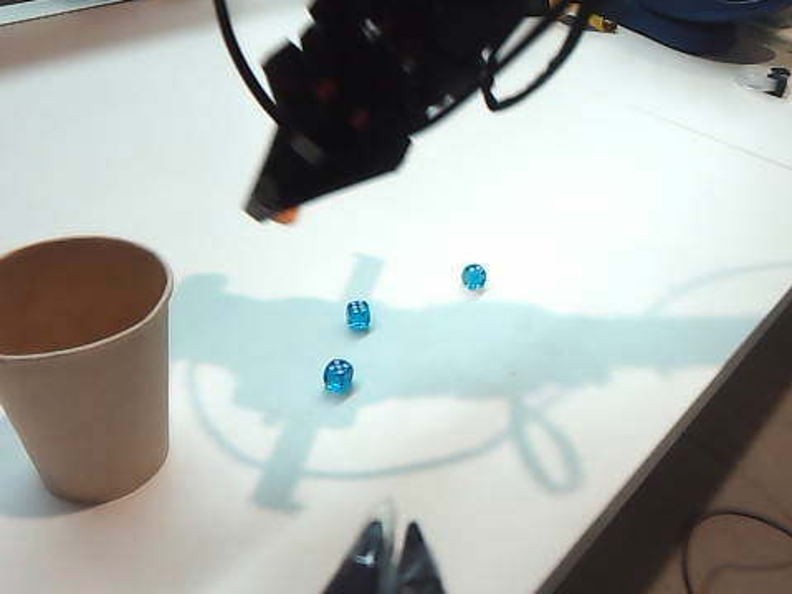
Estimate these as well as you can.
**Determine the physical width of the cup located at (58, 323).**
About 2.8 inches

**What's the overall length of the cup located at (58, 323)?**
About 4.1 inches

